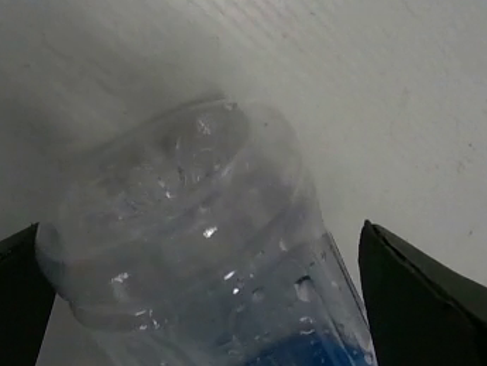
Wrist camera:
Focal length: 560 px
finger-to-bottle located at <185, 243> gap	7 millimetres
